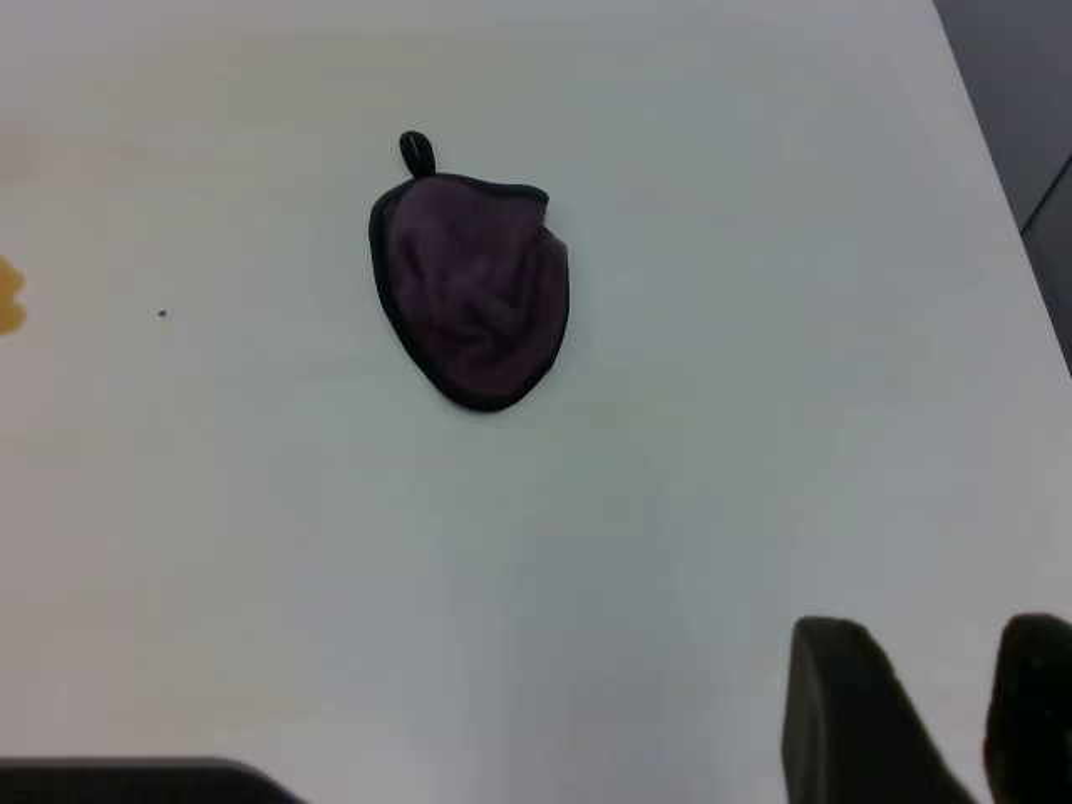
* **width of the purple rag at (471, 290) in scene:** 13.1 centimeters
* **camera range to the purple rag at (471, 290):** 57.7 centimeters
